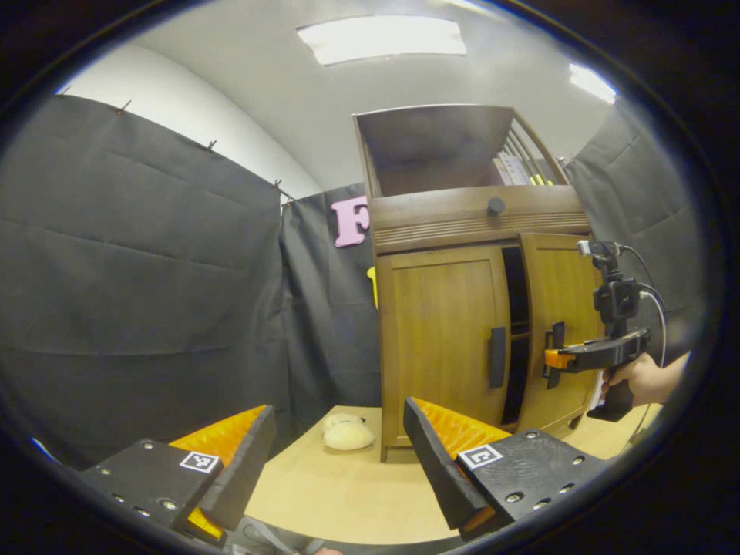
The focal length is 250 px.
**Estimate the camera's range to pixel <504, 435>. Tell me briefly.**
From where the picture was taken, pixel <504, 435> is about 7.4 centimetres away.

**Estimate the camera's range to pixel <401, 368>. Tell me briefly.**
From where the picture was taken, pixel <401, 368> is about 28.1 centimetres away.

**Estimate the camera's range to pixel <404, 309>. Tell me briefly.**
From where the picture was taken, pixel <404, 309> is about 29.0 centimetres away.

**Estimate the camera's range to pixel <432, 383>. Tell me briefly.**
From where the picture was taken, pixel <432, 383> is about 27.2 centimetres away.

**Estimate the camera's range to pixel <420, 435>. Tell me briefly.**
From where the picture was taken, pixel <420, 435> is about 9.5 centimetres away.

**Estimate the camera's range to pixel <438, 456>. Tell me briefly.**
From where the picture was taken, pixel <438, 456> is about 7.0 centimetres away.

